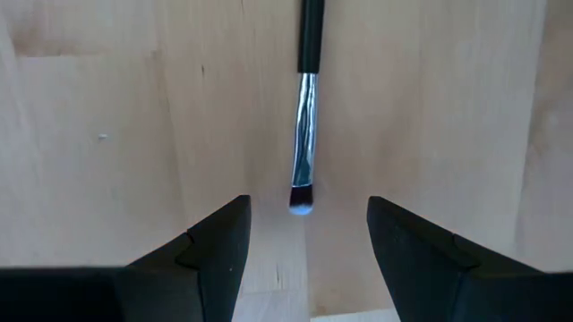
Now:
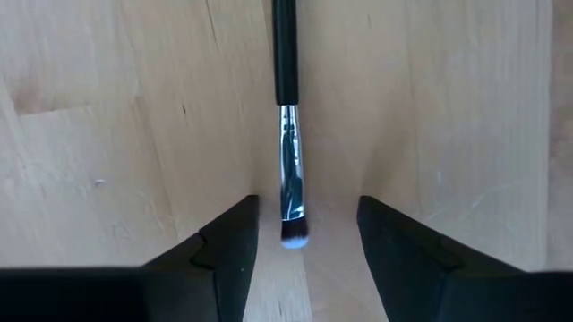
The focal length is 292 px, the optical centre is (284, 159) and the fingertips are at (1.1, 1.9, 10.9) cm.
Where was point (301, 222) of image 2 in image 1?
[308, 190]
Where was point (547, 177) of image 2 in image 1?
[524, 164]
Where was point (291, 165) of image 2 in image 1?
[306, 133]
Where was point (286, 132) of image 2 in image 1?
[304, 100]
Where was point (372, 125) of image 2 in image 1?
[380, 107]
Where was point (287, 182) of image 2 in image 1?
[300, 149]
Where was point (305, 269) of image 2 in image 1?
[306, 236]
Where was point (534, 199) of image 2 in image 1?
[510, 186]
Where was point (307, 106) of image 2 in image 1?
[324, 84]
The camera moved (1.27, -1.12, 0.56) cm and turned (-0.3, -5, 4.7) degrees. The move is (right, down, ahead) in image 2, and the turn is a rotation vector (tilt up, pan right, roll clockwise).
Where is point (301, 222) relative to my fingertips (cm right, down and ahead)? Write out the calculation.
In image 1: (308, 190)
Lens distortion: small
Without the rotation = (308, 190) rotated by (0.3, 5, -4.7) degrees = (336, 186)
Shift in y = 186 - 222 = -36 px
Pixels from centre = 186 - 159 = 27 px
Depth = (focal length · move down - pixels from centre · move ahead) / shift = (292 · (-1.12) - 27 · 0.56) / (-36) = (-327.04 - 15.12) / (-36) = -342.16 / (-36) = 9.5 cm
Right of the camera = (x - centre x) · depth / focal length = (301 - 284) · 9.5 / 292 = 0.6 cm
Down from the camera = (y - centre y) · depth / focal length = (222 - 159) · 9.5 / 292 = 2.0 cm
Offset = (right, down, depth) - fingertips = (0.6, 2.0, 9.5) - (1.1, 1.9, 10.9) = (-0.5, 0.1, -1.4) cm
Between the fingers? yes
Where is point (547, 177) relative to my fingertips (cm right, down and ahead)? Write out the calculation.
In image 1: (524, 164)
Lens distortion: small
Without the rotation = (524, 164) rotated by (0.3, 5, -4.7) degrees = (570, 140)
Shift in y = 140 - 177 = -37 px
Pixels from centre = 140 - 159 = -19 px
Depth = (focal length · move down - pixels from centre · move ahead) / shift = (292 · (-1.12) - (-19) · 0.56) / (-37) = (-327.04 - (-10.64)) / (-37) = -316.4 / (-37) = 8.6 cm
Right of the camera = (x - centre x) · depth / focal length = (547 - 284) · 8.6 / 292 = 7.7 cm
Down from the camera = (y - centre y) · depth / focal length = (177 - 159) · 8.6 / 292 = 0.5 cm
Offset = (right, down, depth) - fingertips = (7.7, 0.5, 8.6) - (1.1, 1.9, 10.9) = (6.6, -1.4, -2.3) cm
Between the fingers? no
